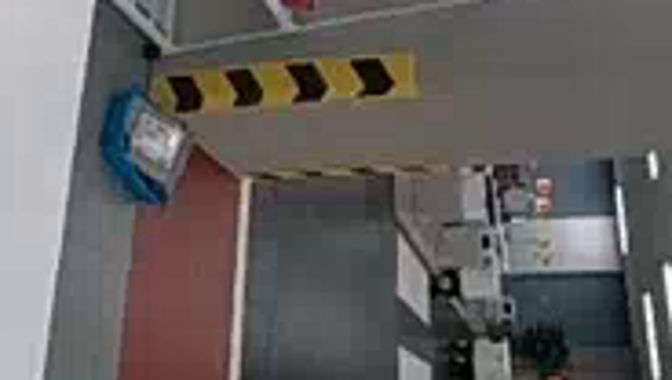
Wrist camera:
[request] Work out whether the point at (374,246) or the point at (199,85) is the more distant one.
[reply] point at (374,246)
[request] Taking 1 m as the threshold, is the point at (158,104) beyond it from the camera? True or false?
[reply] true
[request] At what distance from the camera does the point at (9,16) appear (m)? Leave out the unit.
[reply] 0.42
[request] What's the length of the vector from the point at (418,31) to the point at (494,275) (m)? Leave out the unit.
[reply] 7.42
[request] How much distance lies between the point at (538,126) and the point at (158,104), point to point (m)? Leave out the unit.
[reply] 1.15
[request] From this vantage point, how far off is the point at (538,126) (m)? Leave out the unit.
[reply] 2.48
